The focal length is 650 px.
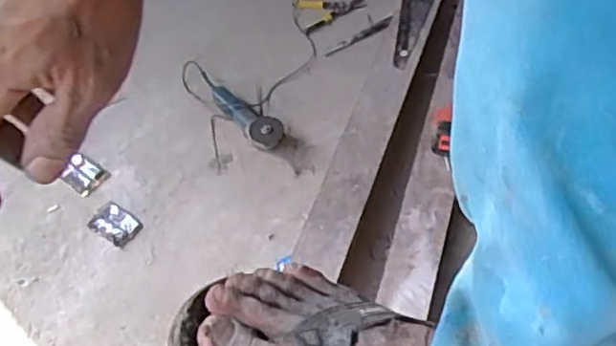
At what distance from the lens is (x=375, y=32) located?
6.673ft

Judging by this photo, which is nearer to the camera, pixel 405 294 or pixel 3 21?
pixel 3 21

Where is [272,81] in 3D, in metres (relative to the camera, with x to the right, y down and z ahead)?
(-0.110, -0.281, 1.997)

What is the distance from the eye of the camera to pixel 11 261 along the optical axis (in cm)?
170.2

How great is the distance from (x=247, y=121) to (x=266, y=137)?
0.289 ft

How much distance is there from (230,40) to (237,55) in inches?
2.24

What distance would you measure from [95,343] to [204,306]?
127.3 centimetres

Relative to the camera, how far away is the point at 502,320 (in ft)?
1.016

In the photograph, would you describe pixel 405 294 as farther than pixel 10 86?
Yes

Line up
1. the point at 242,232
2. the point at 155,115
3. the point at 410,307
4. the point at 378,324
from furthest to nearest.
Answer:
the point at 155,115, the point at 242,232, the point at 410,307, the point at 378,324

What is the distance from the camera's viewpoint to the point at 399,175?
172.2cm

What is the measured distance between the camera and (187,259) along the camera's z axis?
1.669 metres

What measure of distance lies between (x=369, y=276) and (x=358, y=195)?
207 millimetres

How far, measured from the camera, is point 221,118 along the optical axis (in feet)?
6.251

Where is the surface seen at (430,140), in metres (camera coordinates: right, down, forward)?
(0.316, -0.082, 1.670)

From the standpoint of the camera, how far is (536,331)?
0.955 ft

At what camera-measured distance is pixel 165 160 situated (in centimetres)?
186.0

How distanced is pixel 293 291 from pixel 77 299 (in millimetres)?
1346

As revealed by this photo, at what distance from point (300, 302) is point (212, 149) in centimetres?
146.4

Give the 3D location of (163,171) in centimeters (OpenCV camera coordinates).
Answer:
(-41.0, -0.4, 183.6)

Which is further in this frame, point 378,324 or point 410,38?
point 410,38

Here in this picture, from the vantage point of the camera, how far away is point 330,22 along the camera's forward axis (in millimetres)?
2070

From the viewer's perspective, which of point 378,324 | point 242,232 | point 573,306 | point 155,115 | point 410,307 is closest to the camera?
point 573,306
